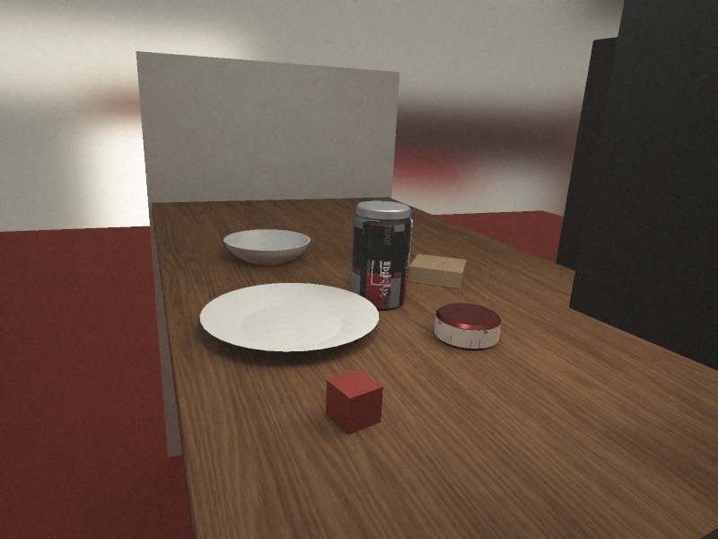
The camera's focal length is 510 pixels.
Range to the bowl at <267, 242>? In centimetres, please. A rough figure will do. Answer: 104
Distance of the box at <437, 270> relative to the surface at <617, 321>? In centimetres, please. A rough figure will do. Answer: 47
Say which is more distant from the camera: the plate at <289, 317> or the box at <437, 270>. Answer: box
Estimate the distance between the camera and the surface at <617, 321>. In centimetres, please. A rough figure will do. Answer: 41
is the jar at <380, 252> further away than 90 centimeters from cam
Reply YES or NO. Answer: NO
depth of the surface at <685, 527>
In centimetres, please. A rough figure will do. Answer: 38
